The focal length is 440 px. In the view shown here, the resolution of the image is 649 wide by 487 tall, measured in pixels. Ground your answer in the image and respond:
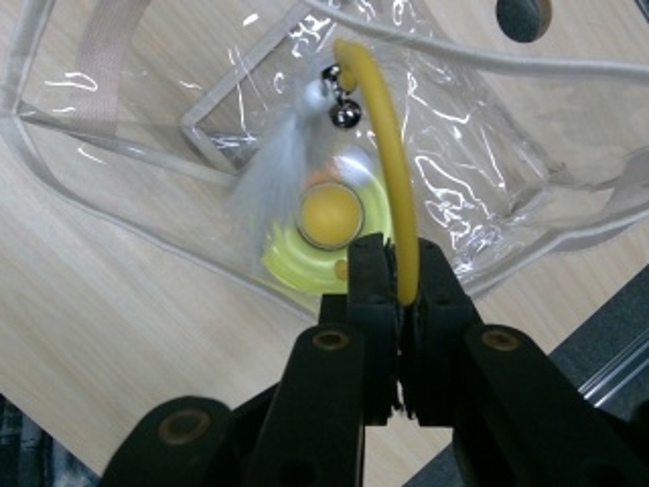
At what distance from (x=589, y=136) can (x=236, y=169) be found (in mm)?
296

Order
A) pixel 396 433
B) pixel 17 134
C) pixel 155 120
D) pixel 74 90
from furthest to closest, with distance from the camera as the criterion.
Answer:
pixel 396 433, pixel 155 120, pixel 74 90, pixel 17 134

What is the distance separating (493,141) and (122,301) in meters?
0.327

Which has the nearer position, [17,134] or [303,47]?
[17,134]

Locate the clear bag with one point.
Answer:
(489, 153)

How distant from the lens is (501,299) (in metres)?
0.381

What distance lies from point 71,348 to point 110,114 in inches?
7.61

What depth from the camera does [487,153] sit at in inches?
14.26

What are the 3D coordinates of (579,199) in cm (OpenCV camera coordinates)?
(22.3, -3.8, 37.2)

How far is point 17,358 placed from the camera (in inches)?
13.99

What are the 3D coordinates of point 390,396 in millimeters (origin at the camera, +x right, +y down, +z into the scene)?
(12, 29, 82)

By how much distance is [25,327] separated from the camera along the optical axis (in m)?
0.353

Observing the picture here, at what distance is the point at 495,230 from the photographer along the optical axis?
1.211ft

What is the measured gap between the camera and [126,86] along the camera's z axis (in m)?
0.332

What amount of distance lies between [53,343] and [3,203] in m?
0.112

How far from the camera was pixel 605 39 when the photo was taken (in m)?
0.360

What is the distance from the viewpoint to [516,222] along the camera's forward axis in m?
0.368

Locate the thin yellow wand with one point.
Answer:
[392, 153]

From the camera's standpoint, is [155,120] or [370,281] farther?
[155,120]
